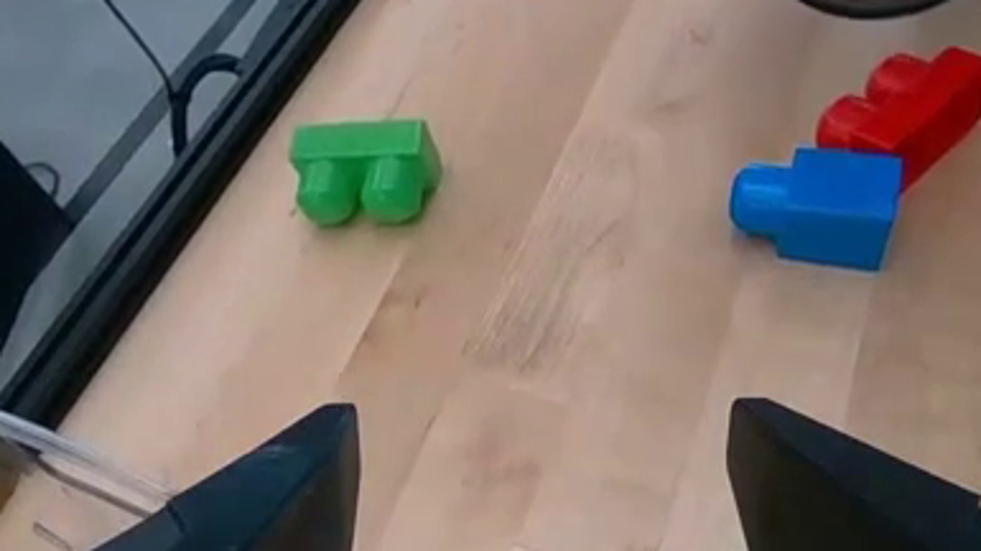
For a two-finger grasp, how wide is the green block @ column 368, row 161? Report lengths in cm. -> 4.1 cm
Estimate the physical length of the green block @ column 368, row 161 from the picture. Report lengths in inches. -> 2.5 in
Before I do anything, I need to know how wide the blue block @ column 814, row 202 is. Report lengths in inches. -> 2.3 in
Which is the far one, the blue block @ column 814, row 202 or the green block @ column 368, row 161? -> the green block
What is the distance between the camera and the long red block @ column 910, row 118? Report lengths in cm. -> 31.7 cm
